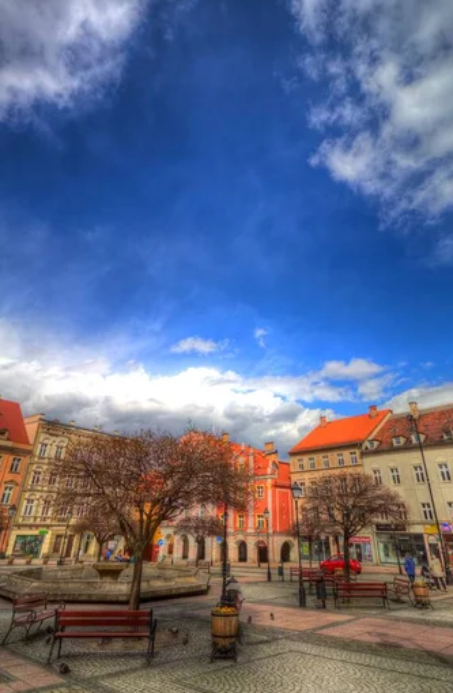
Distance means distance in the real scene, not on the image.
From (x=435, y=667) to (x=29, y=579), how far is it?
57.6 ft

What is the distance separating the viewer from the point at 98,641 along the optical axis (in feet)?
36.3

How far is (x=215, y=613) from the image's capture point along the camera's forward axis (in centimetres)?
970

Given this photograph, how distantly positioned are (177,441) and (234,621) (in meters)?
7.49

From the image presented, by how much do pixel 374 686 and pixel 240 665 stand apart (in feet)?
9.65

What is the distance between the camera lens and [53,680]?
797 cm

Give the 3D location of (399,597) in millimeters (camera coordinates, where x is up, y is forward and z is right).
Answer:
(-11425, 18687, 7832)

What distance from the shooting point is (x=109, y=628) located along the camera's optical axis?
41.4 ft

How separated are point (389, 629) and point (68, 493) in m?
11.5

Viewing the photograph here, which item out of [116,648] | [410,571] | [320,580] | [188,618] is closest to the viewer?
[116,648]

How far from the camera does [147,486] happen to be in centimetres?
1458

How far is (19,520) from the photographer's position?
160ft

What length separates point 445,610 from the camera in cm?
1622

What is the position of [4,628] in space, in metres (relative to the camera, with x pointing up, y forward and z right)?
(-8.39, 12.48, -6.54)

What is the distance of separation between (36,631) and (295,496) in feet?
38.9

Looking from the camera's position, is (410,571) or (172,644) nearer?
(172,644)

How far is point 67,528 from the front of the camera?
50.4 meters

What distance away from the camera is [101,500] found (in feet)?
52.5

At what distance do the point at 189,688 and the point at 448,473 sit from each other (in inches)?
1578

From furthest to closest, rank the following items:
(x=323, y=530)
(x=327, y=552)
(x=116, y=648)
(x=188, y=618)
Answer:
(x=327, y=552), (x=323, y=530), (x=188, y=618), (x=116, y=648)

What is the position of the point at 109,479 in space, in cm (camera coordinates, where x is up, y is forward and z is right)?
(-472, 1447, -406)

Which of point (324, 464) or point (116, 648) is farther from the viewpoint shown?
point (324, 464)
